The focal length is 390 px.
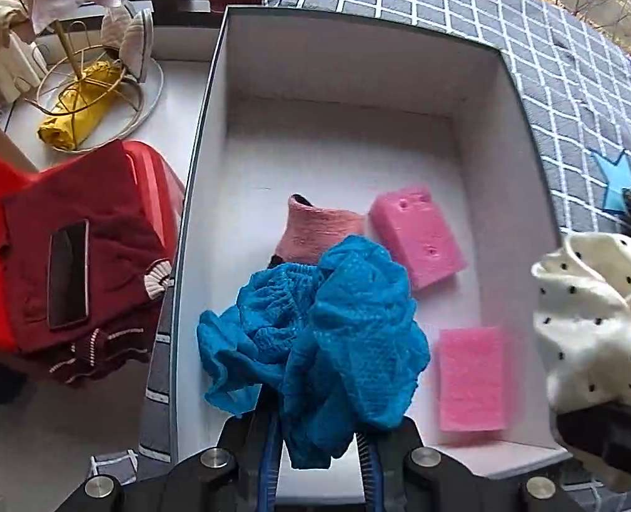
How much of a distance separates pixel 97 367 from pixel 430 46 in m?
0.534

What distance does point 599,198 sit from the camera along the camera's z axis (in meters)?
0.329

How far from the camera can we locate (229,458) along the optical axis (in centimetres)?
7.4

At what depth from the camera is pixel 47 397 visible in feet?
2.240

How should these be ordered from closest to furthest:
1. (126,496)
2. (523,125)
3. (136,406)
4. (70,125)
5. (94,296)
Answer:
(126,496)
(523,125)
(94,296)
(136,406)
(70,125)

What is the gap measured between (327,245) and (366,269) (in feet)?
0.446

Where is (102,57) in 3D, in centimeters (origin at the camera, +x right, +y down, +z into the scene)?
(-59.2, -57.1, 85.2)

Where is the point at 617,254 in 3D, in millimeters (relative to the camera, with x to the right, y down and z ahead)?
(96, -3, 95)

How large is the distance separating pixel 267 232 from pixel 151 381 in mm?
130

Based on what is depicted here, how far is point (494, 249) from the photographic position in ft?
0.848

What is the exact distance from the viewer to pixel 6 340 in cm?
39.6

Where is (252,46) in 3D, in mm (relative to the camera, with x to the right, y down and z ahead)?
(-46, -153, 248)

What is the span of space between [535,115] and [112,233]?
56.0cm

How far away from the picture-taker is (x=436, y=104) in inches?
12.11

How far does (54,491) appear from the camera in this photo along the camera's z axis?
614 millimetres

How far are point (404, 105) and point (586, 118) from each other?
26.7 cm

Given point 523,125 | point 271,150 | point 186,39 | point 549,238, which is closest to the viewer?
point 549,238

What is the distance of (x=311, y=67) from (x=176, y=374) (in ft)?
0.781

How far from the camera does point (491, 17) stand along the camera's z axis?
40.2cm

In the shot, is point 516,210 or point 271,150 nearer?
point 516,210

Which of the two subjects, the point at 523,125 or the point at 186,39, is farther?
the point at 186,39

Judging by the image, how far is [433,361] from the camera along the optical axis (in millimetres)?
250

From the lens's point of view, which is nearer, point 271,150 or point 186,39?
point 271,150
